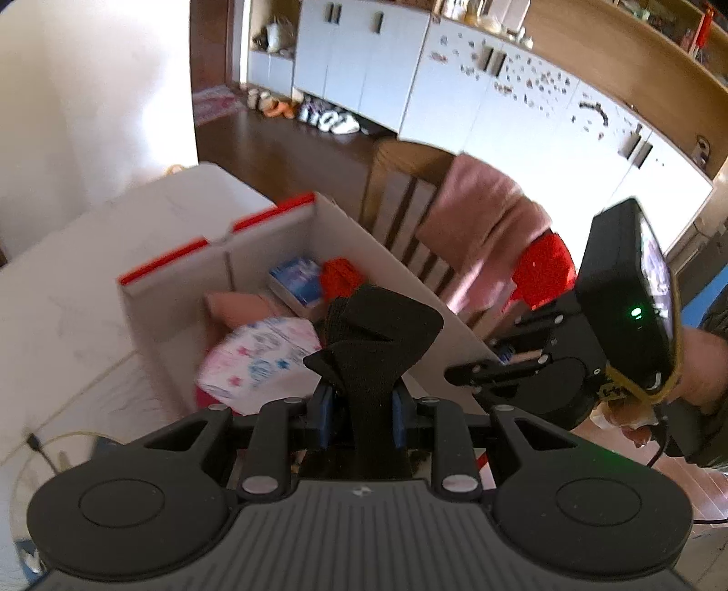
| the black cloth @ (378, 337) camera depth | 14.5cm |
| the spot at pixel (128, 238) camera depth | 38.4cm |
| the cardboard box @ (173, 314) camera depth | 29.5cm |
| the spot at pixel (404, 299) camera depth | 15.7cm |
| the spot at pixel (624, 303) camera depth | 10.1cm |
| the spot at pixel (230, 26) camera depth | 198.2cm |
